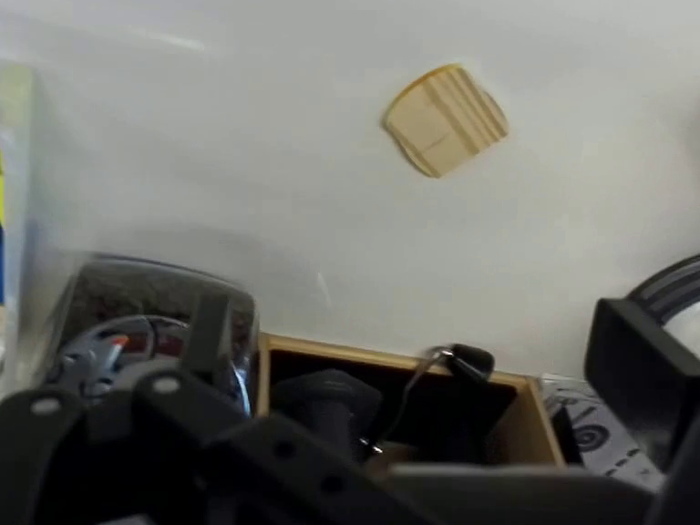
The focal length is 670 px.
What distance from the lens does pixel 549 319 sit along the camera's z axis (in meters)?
0.58

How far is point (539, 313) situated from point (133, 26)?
38.9 centimetres

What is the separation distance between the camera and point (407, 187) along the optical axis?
47.8cm

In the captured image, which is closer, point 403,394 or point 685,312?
point 685,312

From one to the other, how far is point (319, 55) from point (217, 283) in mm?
195

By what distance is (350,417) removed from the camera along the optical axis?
55.9 centimetres

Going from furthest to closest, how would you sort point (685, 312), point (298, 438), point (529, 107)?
1. point (685, 312)
2. point (529, 107)
3. point (298, 438)

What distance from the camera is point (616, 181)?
0.49m

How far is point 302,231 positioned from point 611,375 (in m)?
0.36

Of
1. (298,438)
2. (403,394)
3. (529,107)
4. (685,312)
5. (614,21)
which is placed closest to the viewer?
(298,438)

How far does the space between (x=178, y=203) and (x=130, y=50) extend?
117 millimetres

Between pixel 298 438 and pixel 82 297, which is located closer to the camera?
pixel 298 438

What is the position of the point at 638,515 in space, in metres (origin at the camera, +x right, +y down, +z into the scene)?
(0.037, 0.033, 0.091)

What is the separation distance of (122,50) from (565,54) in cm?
26.9

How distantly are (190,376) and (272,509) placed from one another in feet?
0.13

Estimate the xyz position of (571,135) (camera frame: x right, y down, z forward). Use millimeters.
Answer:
(146, -85, 462)

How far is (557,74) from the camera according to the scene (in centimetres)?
43.1

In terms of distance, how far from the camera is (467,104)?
435mm

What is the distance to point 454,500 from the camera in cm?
9.2

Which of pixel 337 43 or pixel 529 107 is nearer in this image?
pixel 337 43

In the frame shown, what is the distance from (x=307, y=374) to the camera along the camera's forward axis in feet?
1.89

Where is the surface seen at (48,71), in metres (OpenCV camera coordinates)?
(-0.185, -0.117, 0.393)

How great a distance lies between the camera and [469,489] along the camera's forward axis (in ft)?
0.31
